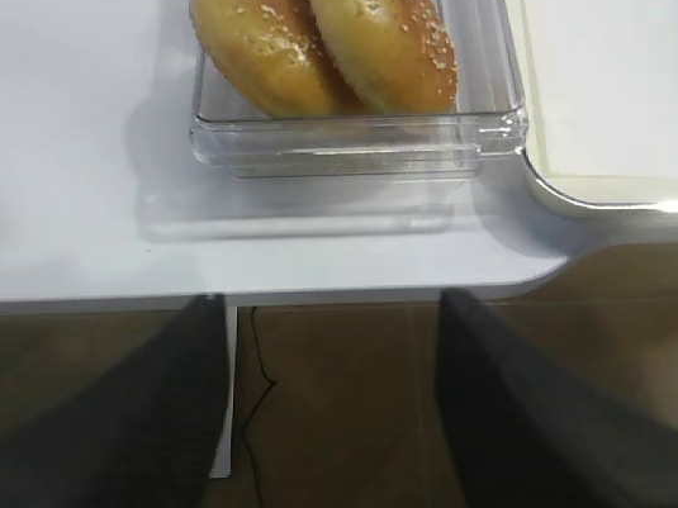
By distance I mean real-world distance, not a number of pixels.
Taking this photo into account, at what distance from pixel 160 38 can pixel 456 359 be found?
258mm

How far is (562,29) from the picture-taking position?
299mm

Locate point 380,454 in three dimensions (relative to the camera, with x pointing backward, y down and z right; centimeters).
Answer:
(-93.8, 29.3, 6.1)

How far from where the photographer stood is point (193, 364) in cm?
9.3

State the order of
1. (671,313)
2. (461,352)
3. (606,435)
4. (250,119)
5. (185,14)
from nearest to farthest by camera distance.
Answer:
(606,435), (461,352), (250,119), (185,14), (671,313)

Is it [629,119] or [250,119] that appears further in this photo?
[629,119]

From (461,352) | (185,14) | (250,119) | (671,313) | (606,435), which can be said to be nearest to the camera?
(606,435)

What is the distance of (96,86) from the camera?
294 mm

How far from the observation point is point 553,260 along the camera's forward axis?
25.2 cm

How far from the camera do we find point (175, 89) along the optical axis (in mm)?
292

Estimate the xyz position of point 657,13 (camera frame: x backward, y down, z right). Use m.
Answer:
(-0.301, -0.117, 0.154)

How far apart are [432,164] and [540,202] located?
47 millimetres

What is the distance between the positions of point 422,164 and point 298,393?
0.777 m

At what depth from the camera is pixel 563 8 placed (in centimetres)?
30.4

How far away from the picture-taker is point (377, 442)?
3.095 feet

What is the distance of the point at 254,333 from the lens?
1.016 meters

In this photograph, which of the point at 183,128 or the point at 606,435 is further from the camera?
the point at 183,128

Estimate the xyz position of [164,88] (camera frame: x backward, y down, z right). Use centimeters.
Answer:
(-29.2, -8.0, -8.4)

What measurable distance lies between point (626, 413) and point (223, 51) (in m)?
0.187

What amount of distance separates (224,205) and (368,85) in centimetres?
8.5

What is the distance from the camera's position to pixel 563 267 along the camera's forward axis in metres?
0.254

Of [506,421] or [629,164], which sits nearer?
[506,421]

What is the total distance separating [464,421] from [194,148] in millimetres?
163
